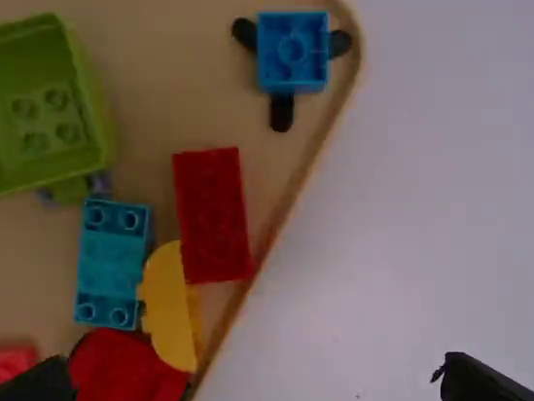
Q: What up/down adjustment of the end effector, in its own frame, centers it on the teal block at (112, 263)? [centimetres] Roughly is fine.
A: Go 2cm down.
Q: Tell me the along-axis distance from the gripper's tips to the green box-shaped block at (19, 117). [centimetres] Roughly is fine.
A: 11cm forward.
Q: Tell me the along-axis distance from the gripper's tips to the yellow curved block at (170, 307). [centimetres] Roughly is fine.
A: 8cm forward.
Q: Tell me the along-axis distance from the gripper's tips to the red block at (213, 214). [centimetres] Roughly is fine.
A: 10cm forward.
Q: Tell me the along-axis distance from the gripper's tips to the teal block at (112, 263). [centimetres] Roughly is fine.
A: 9cm forward.
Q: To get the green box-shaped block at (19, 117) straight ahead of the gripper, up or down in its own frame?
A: It's up.
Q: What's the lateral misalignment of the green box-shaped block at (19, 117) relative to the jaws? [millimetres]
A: Maybe 110mm to the left.
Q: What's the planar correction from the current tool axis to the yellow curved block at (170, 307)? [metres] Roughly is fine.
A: Shift 0.04m to the left and 0.04m down.
